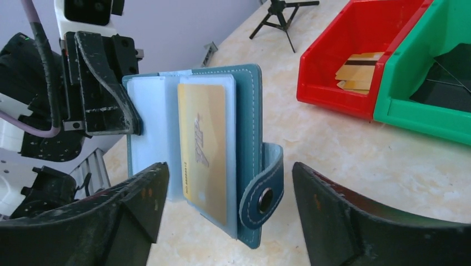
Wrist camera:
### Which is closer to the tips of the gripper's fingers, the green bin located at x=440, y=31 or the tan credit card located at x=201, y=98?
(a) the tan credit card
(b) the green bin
(a) the tan credit card

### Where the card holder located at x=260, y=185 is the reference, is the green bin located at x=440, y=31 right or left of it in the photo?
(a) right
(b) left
(a) right

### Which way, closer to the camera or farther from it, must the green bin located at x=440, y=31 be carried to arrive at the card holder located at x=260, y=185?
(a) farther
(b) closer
(b) closer

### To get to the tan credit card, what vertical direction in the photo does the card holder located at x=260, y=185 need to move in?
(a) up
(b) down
(a) up

